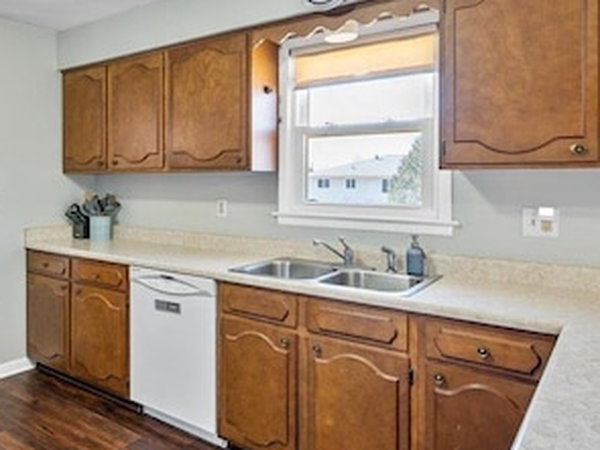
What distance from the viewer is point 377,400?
219 centimetres

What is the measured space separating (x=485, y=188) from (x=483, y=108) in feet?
1.39

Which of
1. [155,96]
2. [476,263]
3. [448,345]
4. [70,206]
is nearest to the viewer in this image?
[448,345]

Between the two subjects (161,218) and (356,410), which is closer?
(356,410)

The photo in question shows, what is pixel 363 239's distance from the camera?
9.22 feet

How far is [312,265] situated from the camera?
9.39 ft

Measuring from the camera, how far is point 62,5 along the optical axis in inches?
113

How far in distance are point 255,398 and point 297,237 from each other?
920 mm

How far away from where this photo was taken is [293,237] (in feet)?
9.85

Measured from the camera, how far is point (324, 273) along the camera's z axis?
281cm

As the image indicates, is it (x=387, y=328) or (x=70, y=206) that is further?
(x=70, y=206)

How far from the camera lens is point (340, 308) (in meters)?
2.23

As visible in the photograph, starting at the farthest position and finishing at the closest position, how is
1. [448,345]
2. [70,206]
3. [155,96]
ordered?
[70,206]
[155,96]
[448,345]

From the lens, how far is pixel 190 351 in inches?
103

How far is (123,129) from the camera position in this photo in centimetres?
319

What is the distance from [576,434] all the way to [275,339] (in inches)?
56.5

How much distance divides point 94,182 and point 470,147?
2.71 metres

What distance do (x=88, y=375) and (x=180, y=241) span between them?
39.8 inches

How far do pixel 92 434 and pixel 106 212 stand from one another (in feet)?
5.30

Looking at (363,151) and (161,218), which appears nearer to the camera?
(363,151)

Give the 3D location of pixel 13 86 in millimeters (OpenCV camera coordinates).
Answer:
(-1960, -948, 3121)

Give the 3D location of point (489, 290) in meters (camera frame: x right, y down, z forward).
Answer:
(0.69, 0.24, 2.32)

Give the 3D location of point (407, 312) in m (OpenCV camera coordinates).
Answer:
(0.36, 0.31, 2.10)
